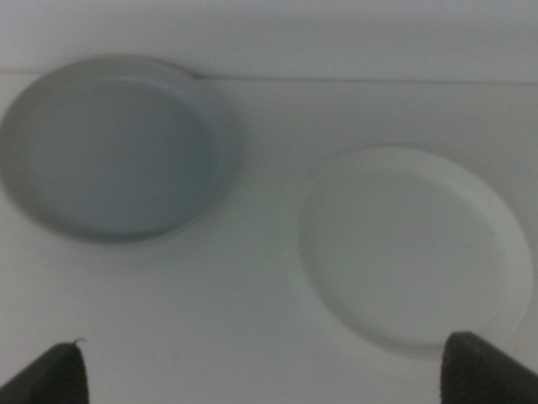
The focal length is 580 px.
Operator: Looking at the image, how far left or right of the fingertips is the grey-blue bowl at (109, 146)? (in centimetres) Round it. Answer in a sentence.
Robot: The left-right offset of the grey-blue bowl at (109, 146) with respect to the end effector is 12 centimeters to the left.
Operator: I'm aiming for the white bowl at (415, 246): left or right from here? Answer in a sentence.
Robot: Relative to the end effector, the white bowl at (415, 246) falls on the right.
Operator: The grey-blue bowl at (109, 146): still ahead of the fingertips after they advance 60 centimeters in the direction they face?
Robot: nope
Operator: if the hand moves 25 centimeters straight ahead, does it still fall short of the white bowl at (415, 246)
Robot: yep
